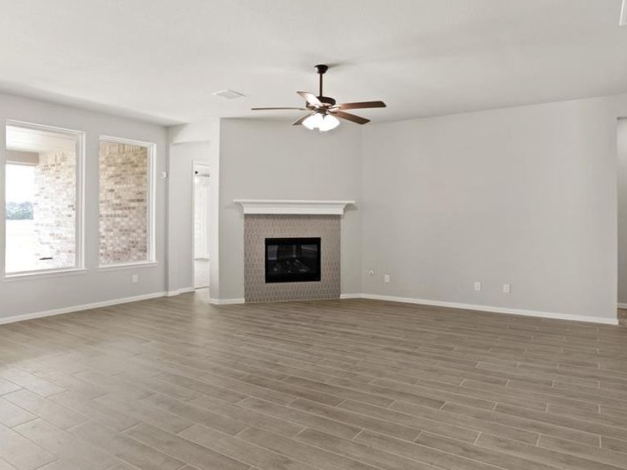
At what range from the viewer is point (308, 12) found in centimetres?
315

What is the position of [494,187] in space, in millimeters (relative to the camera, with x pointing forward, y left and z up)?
(5766, -2554, 668)

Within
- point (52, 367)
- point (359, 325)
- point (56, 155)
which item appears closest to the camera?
point (52, 367)

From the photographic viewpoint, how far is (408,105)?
18.6ft

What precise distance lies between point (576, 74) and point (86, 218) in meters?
6.53

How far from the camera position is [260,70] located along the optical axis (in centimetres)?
444

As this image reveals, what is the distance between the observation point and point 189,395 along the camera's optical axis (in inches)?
126

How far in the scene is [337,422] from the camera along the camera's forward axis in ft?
8.77

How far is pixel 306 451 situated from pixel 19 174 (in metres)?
5.46

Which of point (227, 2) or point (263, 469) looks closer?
point (263, 469)

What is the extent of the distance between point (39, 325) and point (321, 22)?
4845 mm

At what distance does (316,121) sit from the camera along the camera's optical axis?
14.5 ft

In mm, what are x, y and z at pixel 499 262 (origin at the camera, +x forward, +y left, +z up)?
(5722, -2608, -391)

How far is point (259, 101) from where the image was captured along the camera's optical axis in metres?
5.67

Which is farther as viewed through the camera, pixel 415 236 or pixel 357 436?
pixel 415 236

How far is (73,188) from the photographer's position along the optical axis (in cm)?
639

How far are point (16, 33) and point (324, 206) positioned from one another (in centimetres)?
418

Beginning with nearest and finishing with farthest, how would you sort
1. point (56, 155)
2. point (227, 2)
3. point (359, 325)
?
point (227, 2) < point (359, 325) < point (56, 155)

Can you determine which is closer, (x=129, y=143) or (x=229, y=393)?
(x=229, y=393)

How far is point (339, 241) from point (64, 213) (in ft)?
12.9

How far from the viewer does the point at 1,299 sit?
18.4 feet

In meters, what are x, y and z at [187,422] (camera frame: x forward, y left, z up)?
(2.77, 0.78, -1.18)

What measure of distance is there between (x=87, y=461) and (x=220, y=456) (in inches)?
27.0
